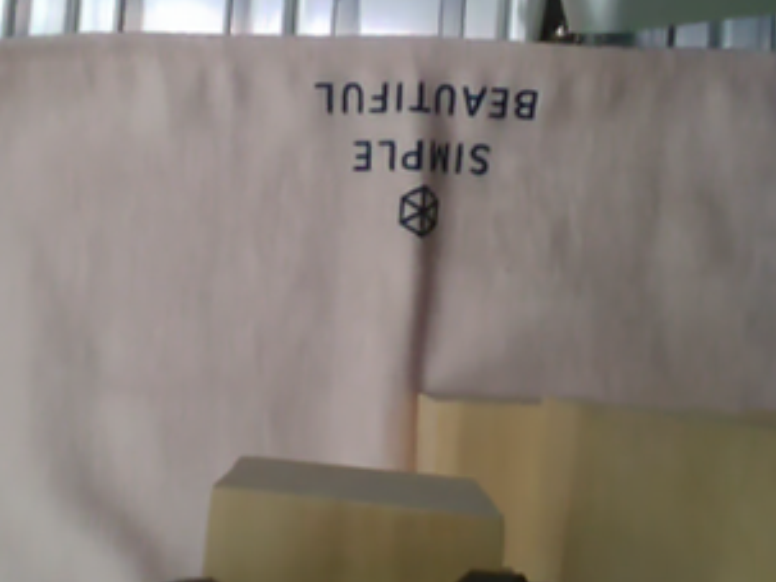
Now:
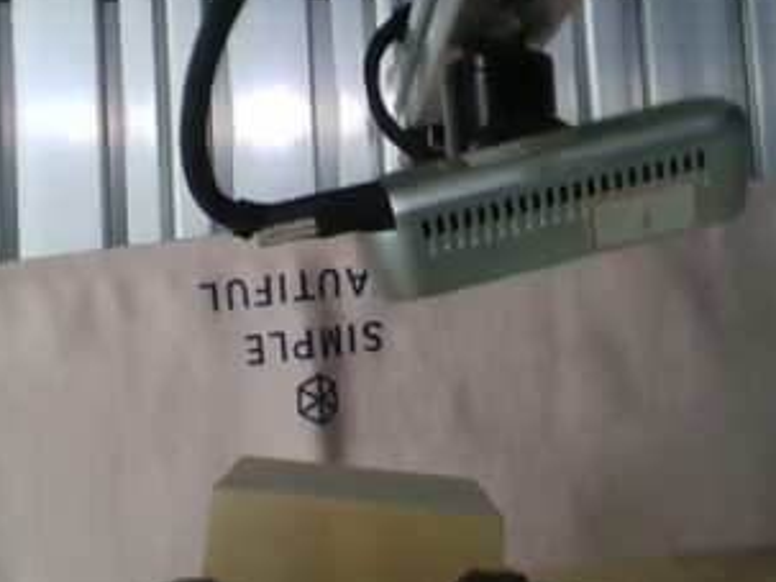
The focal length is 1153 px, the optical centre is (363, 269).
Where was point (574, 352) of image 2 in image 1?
[676, 201]
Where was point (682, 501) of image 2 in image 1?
[762, 360]
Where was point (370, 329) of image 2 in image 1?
[477, 152]
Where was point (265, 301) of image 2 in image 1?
[379, 108]
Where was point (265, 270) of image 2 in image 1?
[383, 77]
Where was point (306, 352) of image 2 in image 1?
[414, 163]
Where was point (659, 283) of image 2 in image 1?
[769, 144]
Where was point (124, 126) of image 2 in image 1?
out of view
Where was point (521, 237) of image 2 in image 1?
out of view
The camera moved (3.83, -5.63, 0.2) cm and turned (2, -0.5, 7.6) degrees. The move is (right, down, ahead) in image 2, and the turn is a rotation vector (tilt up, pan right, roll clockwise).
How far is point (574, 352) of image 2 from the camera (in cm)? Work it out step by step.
In image 1: (676, 201)
Lens distortion: small
With the camera's turn undone = (676, 201) rotated by (-2, 0.5, -7.6) degrees = (677, 200)
Disparity in y = 200 - 352 = -152 px
Pixels from centre = 200 - 269 = -69 px
Depth = (focal length * move down - pixels from centre * move ahead) / disparity = (1153 * (-5.63) - (-69) * 0.2) / (-152) = (-6491.39 - (-13.8)) / (-152) = -6477.59 / (-152) = 42.6 cm
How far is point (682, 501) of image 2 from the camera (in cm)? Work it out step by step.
In image 1: (762, 360)
Lens distortion: small
With the camera's turn undone = (762, 360) rotated by (-2, 0.5, -7.6) degrees = (786, 346)
Disparity in y = 346 - 501 = -155 px
Pixels from centre = 346 - 269 = 77 px
Depth = (focal length * move down - pixels from centre * move ahead) / disparity = (1153 * (-5.63) - 77 * 0.2) / (-155) = (-6491.39 - 15.4) / (-155) = -6506.79 / (-155) = 42.0 cm
